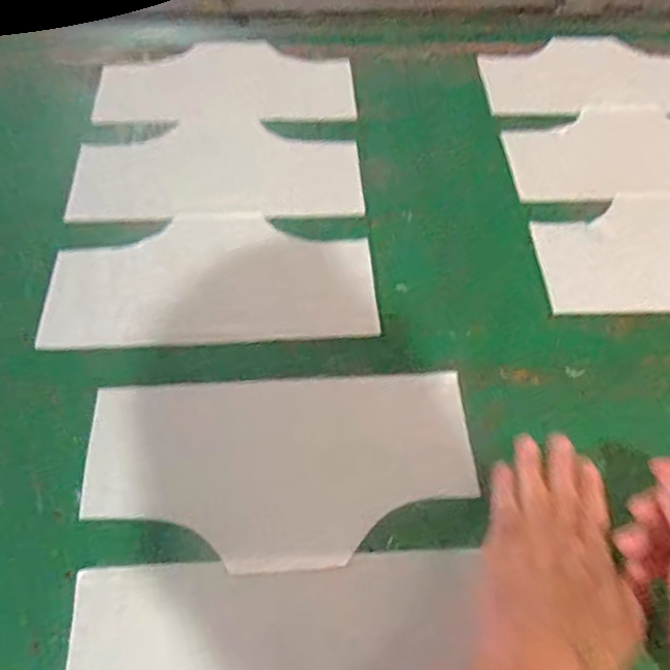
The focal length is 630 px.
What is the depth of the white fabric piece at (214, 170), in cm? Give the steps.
Edge pixels: (74, 174), (359, 166)
Real size ~ 33.5 cm
Size in pixels = sqrt((359 - 74)**2 + (174 - 166)**2) = 285 px
Depth = focal length * real size / size in pixels = 630 * 33.5 / 285 = 74.1 cm
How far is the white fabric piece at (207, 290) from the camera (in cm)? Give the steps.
Edge pixels: (48, 285), (373, 274)
Real size ~ 33.2 cm
Size in pixels = sqrt((373 - 48)**2 + (285 - 274)**2) = 325 px
Depth = focal length * real size / size in pixels = 630 * 33.2 / 325 = 64.4 cm
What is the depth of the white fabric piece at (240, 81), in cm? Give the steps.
Edge pixels: (99, 83), (353, 80)
Real size ~ 33.8 cm
Size in pixels = sqrt((353 - 99)**2 + (83 - 80)**2) = 254 px
Depth = focal length * real size / size in pixels = 630 * 33.8 / 254 = 83.8 cm
